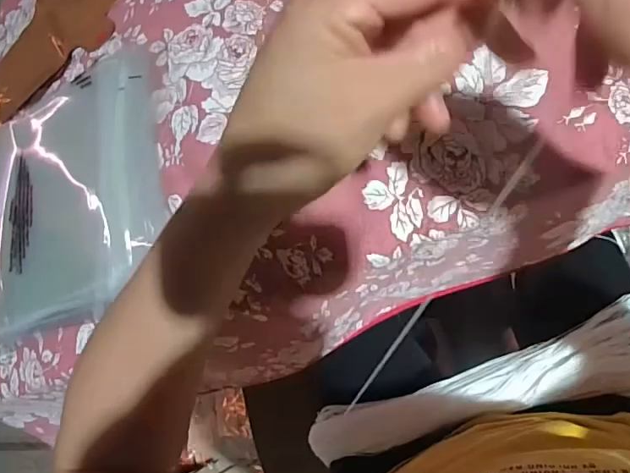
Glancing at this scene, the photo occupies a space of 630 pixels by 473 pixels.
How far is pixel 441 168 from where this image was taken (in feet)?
1.062

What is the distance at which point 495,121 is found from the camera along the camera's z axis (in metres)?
0.320

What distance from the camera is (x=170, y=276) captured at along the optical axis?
211 millimetres

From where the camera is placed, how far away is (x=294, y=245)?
13.48 inches

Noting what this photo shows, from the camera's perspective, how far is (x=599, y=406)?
0.423 meters

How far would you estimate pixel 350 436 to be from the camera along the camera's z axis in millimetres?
519

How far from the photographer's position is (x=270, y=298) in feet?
1.137
